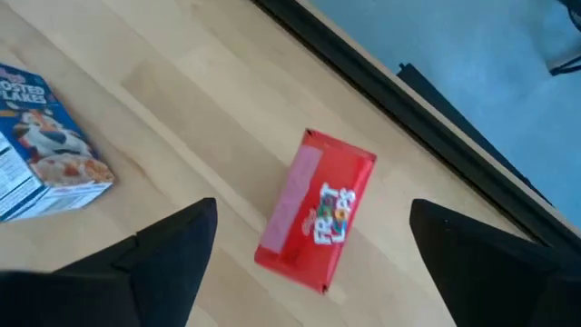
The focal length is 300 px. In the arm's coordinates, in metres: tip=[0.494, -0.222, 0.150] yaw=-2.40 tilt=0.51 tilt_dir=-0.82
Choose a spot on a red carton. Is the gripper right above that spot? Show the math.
Red carton: at (300, 250)
Where the gripper would land: (311, 210)
Offset right in the image ~ -0.005 m
Offset up in the image ~ -0.019 m
Image right, in the arm's axes = (cos(yaw), sin(yaw)) = (cos(-2.40), sin(-2.40)) = (-0.737, -0.675)
Image up, in the arm's axes = (-sin(yaw), cos(yaw)) = (0.675, -0.737)
Move = offset right * image right + offset up * image up = -0.005 * (-0.737, -0.675) + (-0.019) * (0.675, -0.737) = (-0.009, 0.017) m
Goal = tip + move = (0.494, -0.222) + (-0.009, 0.017) = (0.485, -0.205) m
Distance to move = sqrt((-0.009)**2 + 0.017**2) = 0.019 m
Lined up (within 0.02 m)? 0.019 < 0.02, so yes
